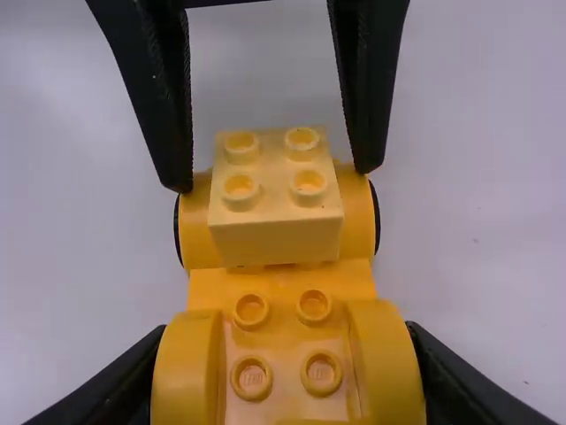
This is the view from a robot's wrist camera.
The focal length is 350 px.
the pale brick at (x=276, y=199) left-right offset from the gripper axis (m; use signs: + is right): -0.003
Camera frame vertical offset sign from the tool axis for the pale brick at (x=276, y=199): up
